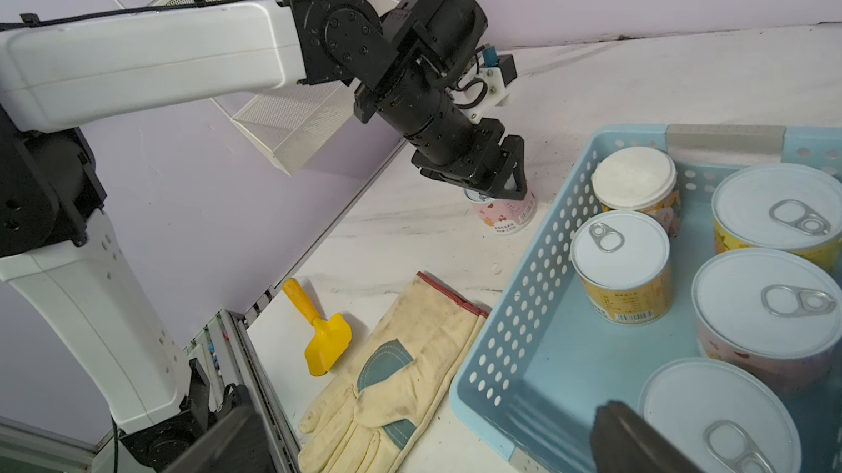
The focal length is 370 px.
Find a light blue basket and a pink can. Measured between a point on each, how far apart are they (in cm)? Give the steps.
Light blue basket: pixel (551, 361), depth ≈ 34.7 cm
Pink can: pixel (770, 303), depth ≈ 24.0 cm
Difference across the image ≈ 12.8 cm
Depth difference = 34.7 - 24.0 = 10.7 cm
Total distance = sqrt(difference across the image^2 + depth difference^2) = sqrt(12.8^2 + 10.7^2) = 16.7 cm
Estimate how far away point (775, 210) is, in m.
0.27
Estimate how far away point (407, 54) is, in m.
0.32
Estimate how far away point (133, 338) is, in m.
0.32
